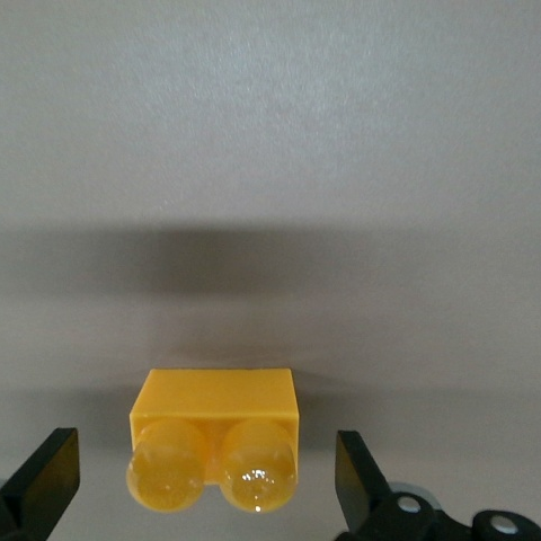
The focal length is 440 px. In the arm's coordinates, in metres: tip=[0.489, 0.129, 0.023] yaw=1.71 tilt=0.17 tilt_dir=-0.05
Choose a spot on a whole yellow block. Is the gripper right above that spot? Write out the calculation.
Whole yellow block: at (214, 438)
Going straight down, the gripper lands at: (209, 440)
Gap right in the image ≈ 0.003 m
Gap up in the image ≈ 0.005 m
Image right, in the arm's axes = (cos(yaw), sin(yaw)) = (cos(1.71), sin(1.71)) = (-0.139, 0.990)
Image up, in the arm's axes = (-sin(yaw), cos(yaw)) = (-0.990, -0.139)
Move = gap right × image right + gap up × image up = 0.003 × (-0.139, 0.990) + 0.005 × (-0.990, -0.139) = (-0.005, 0.002) m
New position = tip + move = (0.489, 0.129) + (-0.005, 0.002) = (0.484, 0.131) m
Distance to move = √((-0.005)² + 0.002²) = 0.005 m
Lined up (within 0.02 m)? 0.005 < 0.02, so yes
